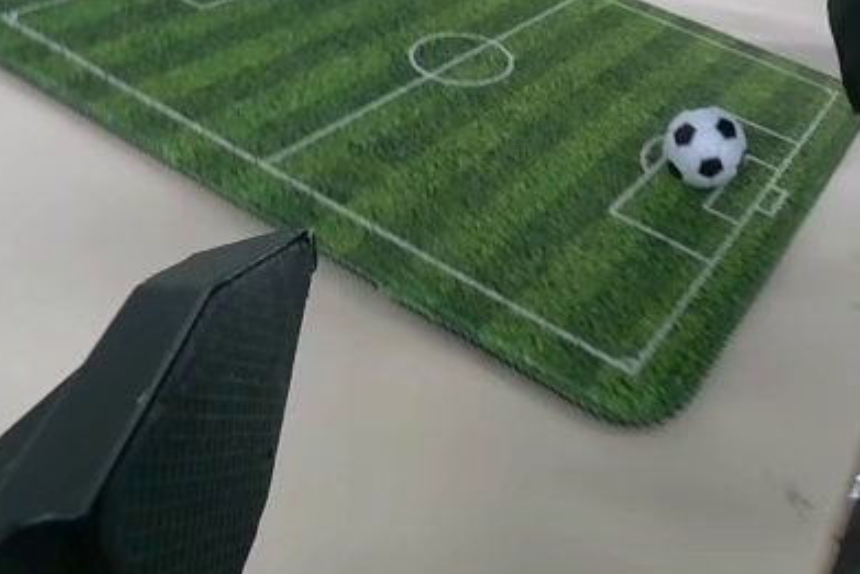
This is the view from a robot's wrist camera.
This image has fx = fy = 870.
[request] Can I get the width of the tiny black-and-white soccer ball at pixel (704,146)?
[reply] 2.3 cm
